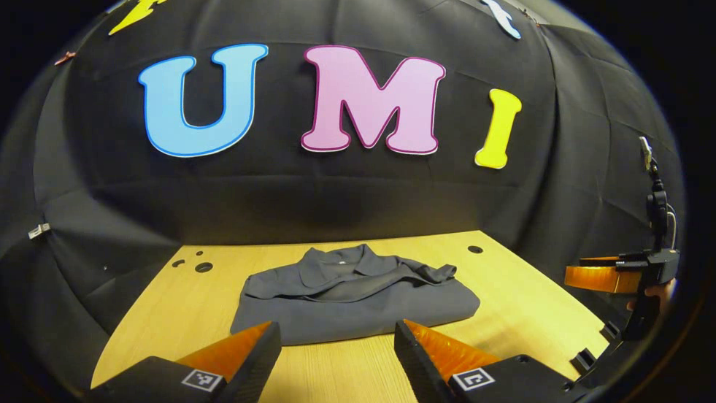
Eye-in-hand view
please estimate depth for the point at (428, 285)
Give it in cm. A rough figure will do. Just the number. 47
The point at (472, 214) — depth, in cm? A rough figure will do. Just the number. 74
What's the 3D distance the point at (341, 70) to the point at (212, 111), in cm? A rough figure will do. Just the number. 30
Measure how far the point at (439, 238) and the point at (423, 386) are from each other. Give it in cm. A rough figure will do. Just the number. 69
From the camera's point of view, which is nearer: the point at (439, 238) or the point at (423, 386)? point at (423, 386)
